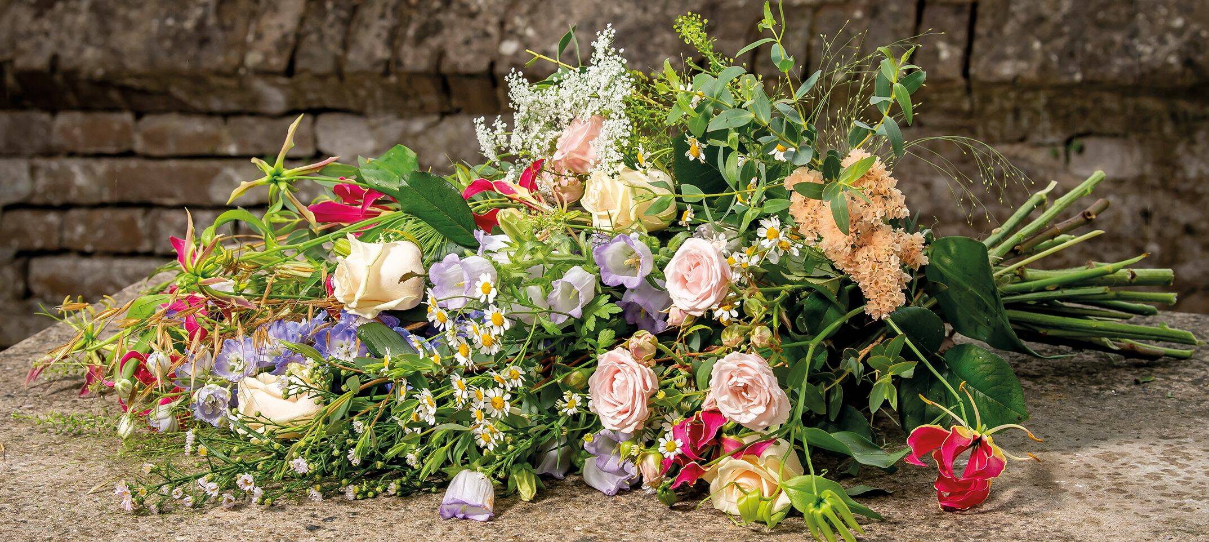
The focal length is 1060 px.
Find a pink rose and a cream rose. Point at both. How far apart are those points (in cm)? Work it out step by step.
Pink rose: at (621, 391), depth ≈ 65.9 cm
Cream rose: at (624, 200), depth ≈ 73.5 cm
Difference across the image ≈ 12.4 cm
Depth difference = 73.5 - 65.9 = 7.6 cm
Straight-line distance = √(difference across the image² + depth difference²) = √(12.4² + 7.6²) = 14.5 cm
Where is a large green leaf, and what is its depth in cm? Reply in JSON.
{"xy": [421, 194], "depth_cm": 73.2}
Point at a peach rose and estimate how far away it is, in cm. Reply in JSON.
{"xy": [754, 477], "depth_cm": 65.3}
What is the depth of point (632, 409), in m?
0.652
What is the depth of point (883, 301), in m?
0.671
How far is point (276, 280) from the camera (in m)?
0.831
